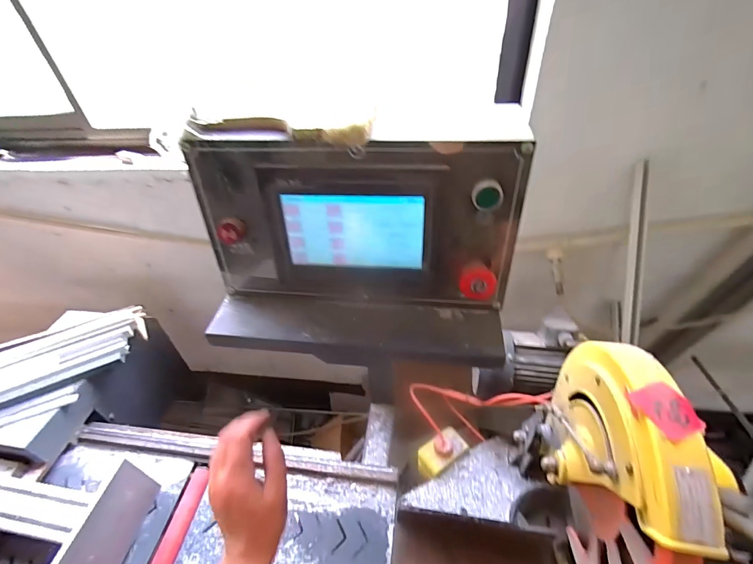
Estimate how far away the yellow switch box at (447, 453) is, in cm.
78.3
